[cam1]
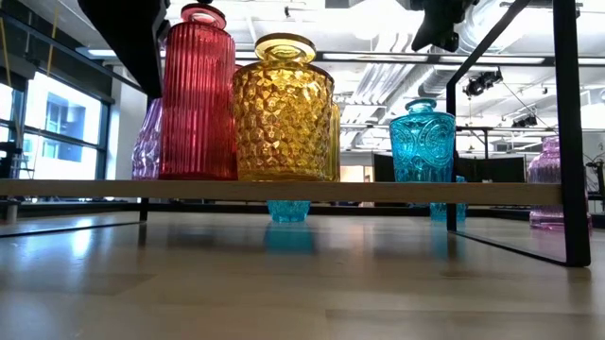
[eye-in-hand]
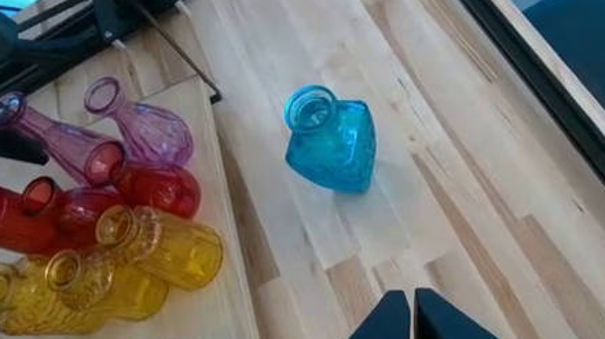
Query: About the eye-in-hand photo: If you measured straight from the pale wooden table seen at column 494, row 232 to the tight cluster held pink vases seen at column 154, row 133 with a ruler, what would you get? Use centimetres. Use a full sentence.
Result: The pale wooden table seen at column 494, row 232 and the tight cluster held pink vases seen at column 154, row 133 are 34.6cm apart.
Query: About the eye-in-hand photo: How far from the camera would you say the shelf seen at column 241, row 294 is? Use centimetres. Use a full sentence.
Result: Along the camera's viewing axis, the shelf seen at column 241, row 294 is 42.7cm out.
